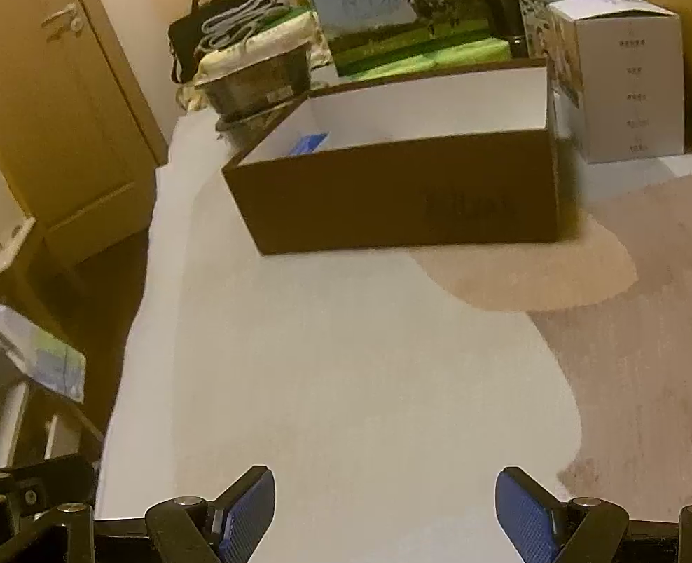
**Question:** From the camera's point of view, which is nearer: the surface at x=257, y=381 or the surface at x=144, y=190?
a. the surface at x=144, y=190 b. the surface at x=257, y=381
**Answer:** b

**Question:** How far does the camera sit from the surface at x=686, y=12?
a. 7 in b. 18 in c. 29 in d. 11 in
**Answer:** b

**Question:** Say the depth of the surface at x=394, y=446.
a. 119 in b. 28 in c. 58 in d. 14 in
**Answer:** d

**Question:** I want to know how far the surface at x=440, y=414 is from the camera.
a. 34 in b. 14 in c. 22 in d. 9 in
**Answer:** b

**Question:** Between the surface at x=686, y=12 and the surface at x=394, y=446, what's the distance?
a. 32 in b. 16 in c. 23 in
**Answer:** c

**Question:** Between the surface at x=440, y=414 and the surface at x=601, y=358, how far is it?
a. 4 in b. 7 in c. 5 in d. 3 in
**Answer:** c

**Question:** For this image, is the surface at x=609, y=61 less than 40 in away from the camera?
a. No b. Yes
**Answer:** b

